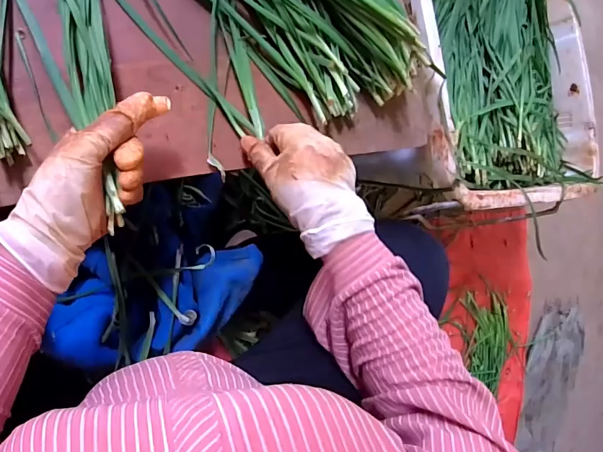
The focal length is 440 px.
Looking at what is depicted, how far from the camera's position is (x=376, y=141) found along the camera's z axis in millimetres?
503

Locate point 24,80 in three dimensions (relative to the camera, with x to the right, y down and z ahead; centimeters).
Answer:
(-25.0, -13.7, 33.4)

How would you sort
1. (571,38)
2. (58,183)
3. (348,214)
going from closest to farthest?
(58,183), (348,214), (571,38)

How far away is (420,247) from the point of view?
0.429 m

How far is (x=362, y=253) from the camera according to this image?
0.344 metres

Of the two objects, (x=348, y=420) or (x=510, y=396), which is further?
(x=510, y=396)

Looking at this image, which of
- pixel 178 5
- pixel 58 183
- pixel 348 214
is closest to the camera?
pixel 58 183

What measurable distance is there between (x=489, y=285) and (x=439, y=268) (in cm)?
77.3

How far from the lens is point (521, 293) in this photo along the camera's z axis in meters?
1.166

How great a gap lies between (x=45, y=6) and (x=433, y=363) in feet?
1.525

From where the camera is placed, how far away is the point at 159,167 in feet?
1.336

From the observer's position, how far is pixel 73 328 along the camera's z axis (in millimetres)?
498

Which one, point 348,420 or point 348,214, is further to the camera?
point 348,214

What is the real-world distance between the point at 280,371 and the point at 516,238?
3.147ft

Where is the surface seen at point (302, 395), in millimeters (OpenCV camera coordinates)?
(3, 117, 292)

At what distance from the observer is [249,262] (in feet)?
1.808

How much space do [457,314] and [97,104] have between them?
3.248 ft

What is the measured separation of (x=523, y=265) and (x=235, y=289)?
3.154 feet

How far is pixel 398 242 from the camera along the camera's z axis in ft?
1.400

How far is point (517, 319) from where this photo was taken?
1173mm

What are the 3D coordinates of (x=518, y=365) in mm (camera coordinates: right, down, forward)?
(676, 411, 1183)

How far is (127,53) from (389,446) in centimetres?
40.4

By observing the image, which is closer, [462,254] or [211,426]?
[211,426]
